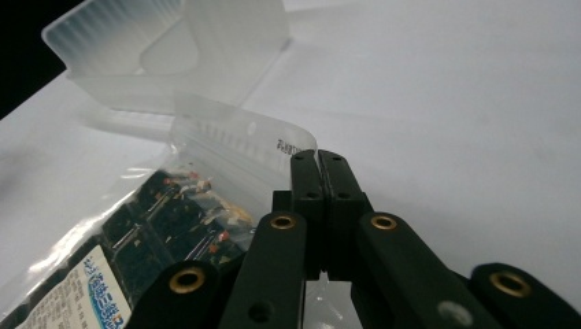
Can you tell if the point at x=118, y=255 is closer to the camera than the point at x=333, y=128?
yep
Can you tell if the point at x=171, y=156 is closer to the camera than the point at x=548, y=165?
nope
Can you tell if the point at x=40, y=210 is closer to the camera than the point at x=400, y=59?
nope
